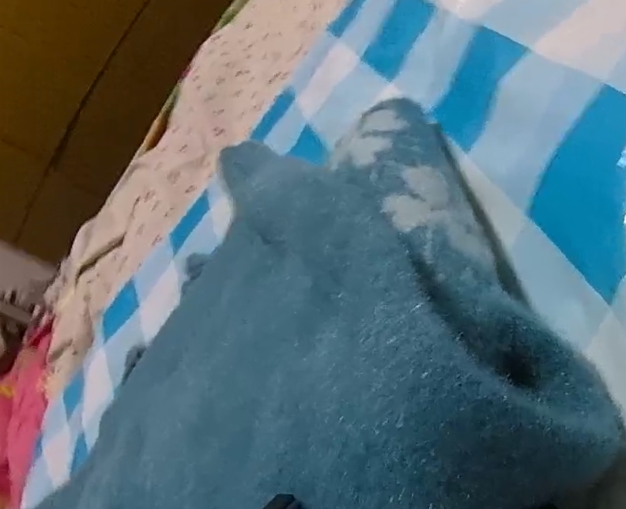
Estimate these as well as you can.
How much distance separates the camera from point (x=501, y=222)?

Looks like 7.6in.

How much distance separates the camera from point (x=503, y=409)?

Looks like 4.1in.

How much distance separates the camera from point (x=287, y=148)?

Looks like 15.1in.

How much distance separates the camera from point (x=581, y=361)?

Looks like 4.8in.

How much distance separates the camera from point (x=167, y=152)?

Looks like 25.0in.

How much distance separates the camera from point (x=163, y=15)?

Looks like 75.8in.

